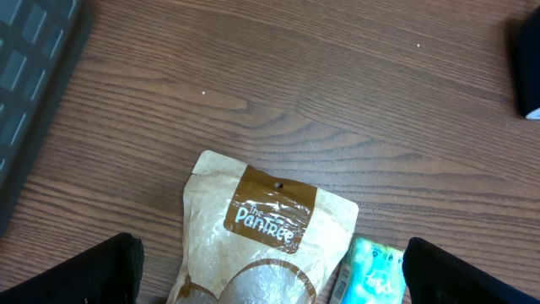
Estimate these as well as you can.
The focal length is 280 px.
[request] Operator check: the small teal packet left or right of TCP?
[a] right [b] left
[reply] a
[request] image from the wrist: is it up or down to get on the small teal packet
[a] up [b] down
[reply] b
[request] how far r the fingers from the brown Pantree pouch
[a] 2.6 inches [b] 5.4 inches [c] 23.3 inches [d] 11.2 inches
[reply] b
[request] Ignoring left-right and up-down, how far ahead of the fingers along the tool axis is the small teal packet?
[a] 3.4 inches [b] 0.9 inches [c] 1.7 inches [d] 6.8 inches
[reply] a
